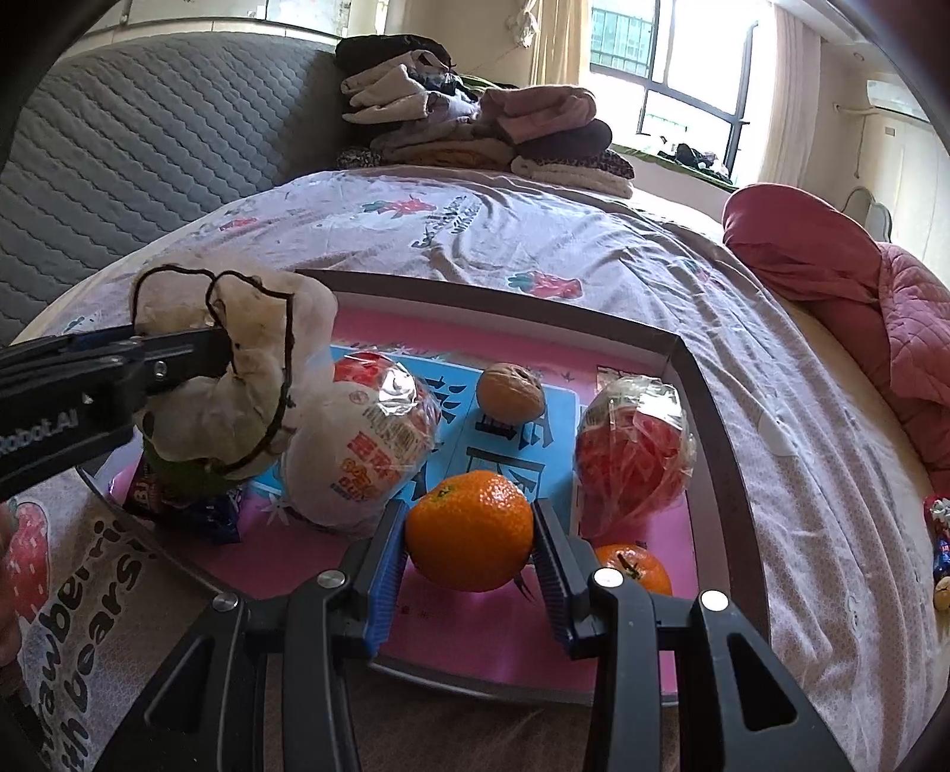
distant one of the tangerine @ (469,538), the tray @ (713,416) = tray
the walnut @ (511,395) span across (meters) = 0.035
measured distance the tangerine @ (469,538) to the walnut @ (511,395) (meters) = 0.090
measured depth of the walnut @ (511,395) (meters) = 0.172
